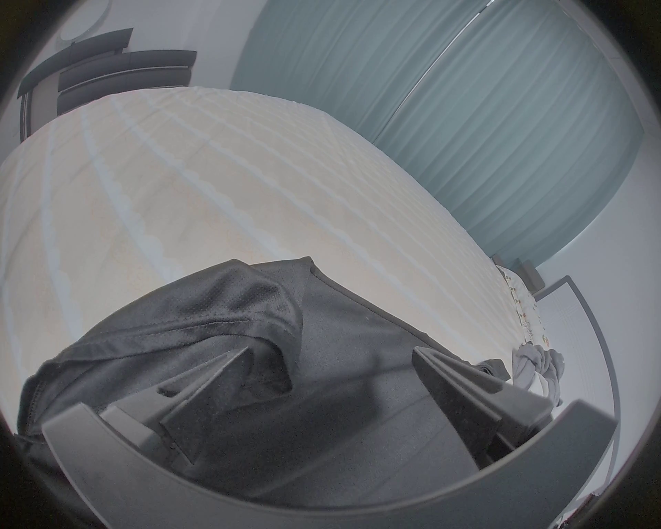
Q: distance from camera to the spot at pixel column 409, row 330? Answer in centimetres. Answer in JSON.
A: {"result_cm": 17.0}
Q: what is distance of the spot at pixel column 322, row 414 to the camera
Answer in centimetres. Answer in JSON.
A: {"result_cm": 9.2}
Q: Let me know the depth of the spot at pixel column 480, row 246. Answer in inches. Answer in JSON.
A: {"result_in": 46.5}
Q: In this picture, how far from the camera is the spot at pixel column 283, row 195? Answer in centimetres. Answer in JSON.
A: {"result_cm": 20.2}
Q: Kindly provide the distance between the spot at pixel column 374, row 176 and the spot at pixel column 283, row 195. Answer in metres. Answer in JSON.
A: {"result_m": 0.337}
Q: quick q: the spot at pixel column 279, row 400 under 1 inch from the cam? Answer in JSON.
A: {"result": false}
